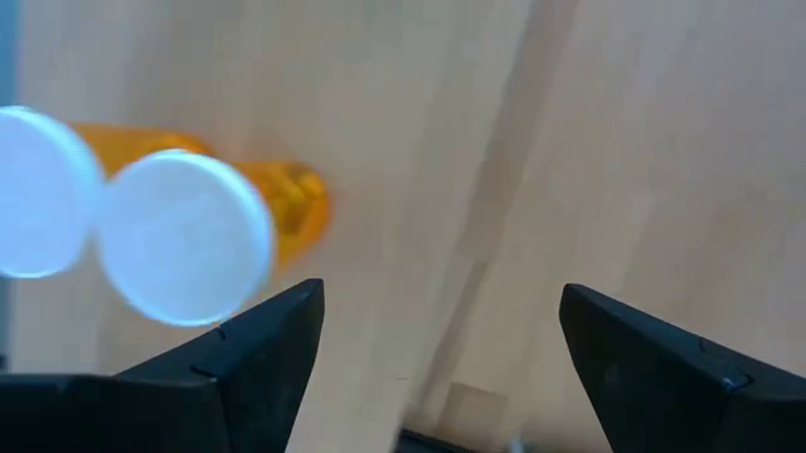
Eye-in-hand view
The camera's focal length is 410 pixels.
For an observer way out past the white cap near (185, 224) and the orange bottle near (290, 184), facing the camera, which would be the foreground object, the orange bottle near (290, 184) or the white cap near (185, 224)?
[a] the white cap
[b] the orange bottle
-> b
Adding atmospheric haze in post, where far objects fade toward gray, which of the orange bottle near (290, 184) or the white cap near (185, 224) would keep more of its original color?
[a] the orange bottle
[b] the white cap
-> b
